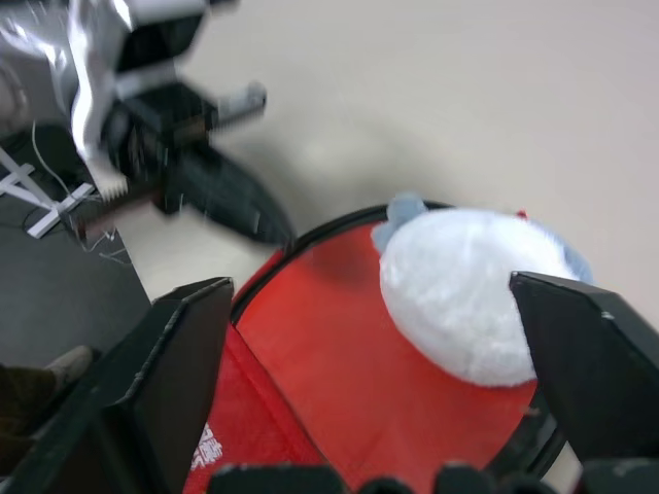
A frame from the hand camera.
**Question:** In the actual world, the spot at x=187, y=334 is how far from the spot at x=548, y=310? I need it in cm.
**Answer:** Roughly 7.4 cm

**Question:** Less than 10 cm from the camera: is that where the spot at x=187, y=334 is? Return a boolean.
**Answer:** True

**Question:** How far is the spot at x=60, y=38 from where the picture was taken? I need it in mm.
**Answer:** Roughly 199 mm

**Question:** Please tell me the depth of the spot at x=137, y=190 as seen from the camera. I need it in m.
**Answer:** Roughly 0.195 m

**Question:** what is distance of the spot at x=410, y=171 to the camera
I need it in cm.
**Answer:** Roughly 28.3 cm

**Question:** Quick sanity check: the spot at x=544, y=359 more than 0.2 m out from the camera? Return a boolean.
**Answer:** False

